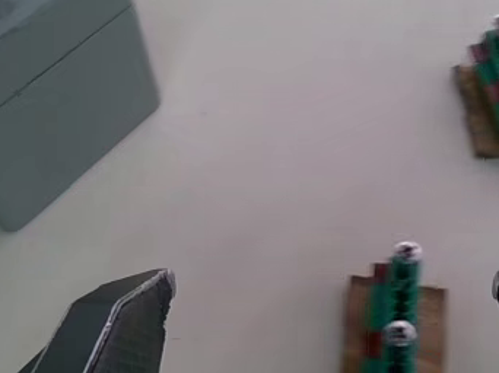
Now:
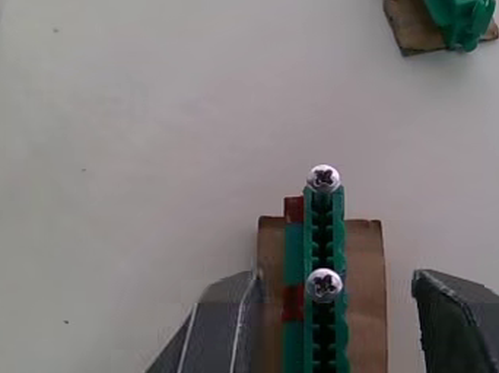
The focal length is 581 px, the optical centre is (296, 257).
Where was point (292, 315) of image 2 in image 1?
[372, 354]
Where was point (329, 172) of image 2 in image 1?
[412, 248]
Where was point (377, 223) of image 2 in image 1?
[444, 291]
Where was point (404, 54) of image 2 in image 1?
[478, 157]
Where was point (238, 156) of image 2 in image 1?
[338, 226]
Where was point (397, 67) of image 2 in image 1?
[471, 168]
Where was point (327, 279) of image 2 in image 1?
[400, 329]
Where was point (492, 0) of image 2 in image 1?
out of view
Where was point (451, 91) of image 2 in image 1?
out of view
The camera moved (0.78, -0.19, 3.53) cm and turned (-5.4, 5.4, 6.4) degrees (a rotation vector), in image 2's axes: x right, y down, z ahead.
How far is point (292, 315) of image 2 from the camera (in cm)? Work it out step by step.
Match in image 1: (372, 354)
Lens distortion: small
With the camera's turn undone = (372, 354) rotated by (5.4, -5.4, -6.4) degrees = (323, 292)
Parallax in x = 323 - 292 = 31 px
Pixels from centre = 323 - 296 = 27 px
Depth = (focal length · move right - pixels from centre · move ahead) / parallax = (581 · 0.78 - 27 · 3.53) / 31 = (453.18 - 95.31) / 31 = 357.87 / 31 = 11.5 cm
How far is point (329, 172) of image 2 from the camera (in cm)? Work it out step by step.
Match in image 1: (412, 248)
Lens distortion: small
With the camera's turn undone = (412, 248) rotated by (5.4, -5.4, -6.4) degrees = (352, 184)
Parallax in x = 352 - 329 = 23 px
Pixels from centre = 352 - 296 = 56 px
Depth = (focal length · move right - pixels from centre · move ahead) / parallax = (581 · 0.78 - 56 · 3.53) / 23 = (453.18 - 197.68) / 23 = 255.5 / 23 = 11.1 cm
